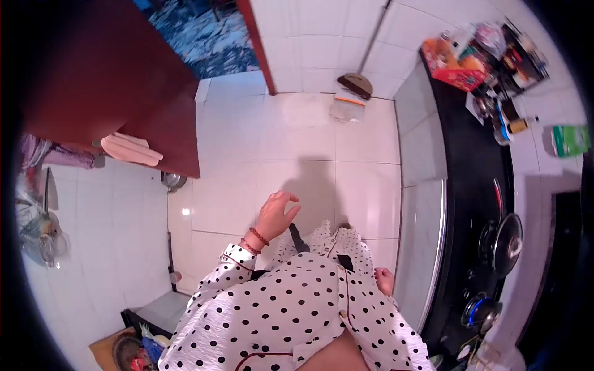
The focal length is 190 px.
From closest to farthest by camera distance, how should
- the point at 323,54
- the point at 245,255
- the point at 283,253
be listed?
the point at 245,255, the point at 283,253, the point at 323,54

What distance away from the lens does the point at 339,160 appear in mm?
1392

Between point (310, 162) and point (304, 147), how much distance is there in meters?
0.122

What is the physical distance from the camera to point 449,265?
0.654 metres

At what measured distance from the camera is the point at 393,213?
1367mm

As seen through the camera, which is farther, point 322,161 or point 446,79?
point 322,161

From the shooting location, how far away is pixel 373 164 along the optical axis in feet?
4.586

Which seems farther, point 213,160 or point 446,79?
point 213,160

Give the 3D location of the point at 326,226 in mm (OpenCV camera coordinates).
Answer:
(91, 142, 843)

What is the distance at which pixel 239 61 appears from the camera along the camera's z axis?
143.3 centimetres

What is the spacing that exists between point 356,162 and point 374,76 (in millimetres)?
716

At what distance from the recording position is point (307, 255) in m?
0.354

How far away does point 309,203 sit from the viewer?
1411 mm

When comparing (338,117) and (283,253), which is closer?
(283,253)

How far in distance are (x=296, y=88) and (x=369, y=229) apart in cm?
125.6

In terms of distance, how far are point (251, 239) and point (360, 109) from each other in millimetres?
1379

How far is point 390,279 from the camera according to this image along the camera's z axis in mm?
582

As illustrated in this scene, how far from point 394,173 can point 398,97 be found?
0.623m

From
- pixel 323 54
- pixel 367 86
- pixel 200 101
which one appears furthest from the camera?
pixel 200 101

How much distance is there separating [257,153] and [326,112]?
622mm

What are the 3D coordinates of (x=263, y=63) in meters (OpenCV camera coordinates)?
(-0.285, -0.863, 1.008)

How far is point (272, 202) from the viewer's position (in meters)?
0.436

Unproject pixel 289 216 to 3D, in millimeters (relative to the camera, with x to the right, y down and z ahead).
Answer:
(-40, 50, 440)
